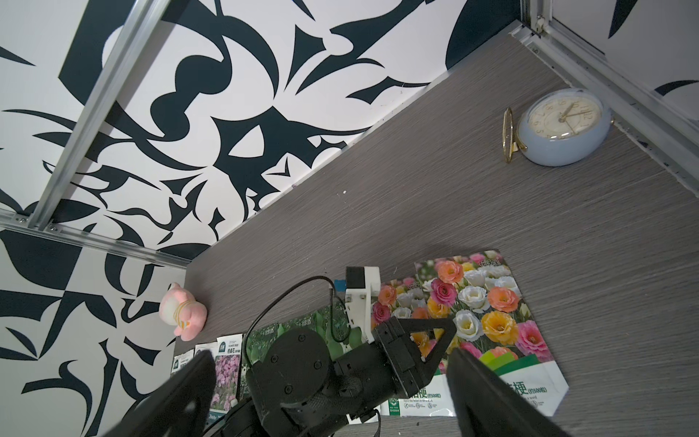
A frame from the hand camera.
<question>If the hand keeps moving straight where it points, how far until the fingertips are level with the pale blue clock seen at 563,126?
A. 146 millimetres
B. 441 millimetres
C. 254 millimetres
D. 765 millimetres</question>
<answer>C. 254 millimetres</answer>
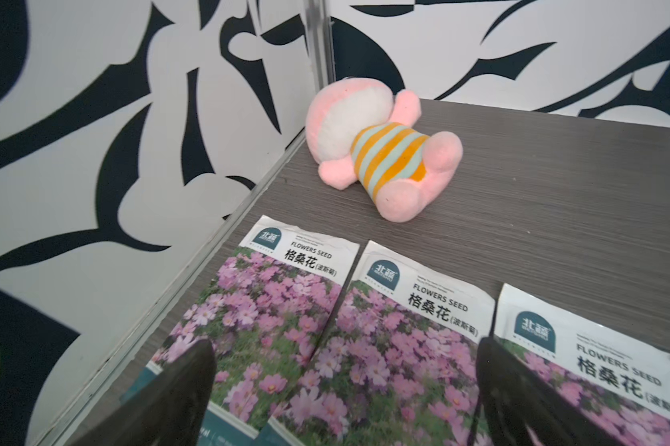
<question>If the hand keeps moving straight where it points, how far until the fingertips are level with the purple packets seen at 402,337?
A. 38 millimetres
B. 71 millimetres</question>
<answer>B. 71 millimetres</answer>
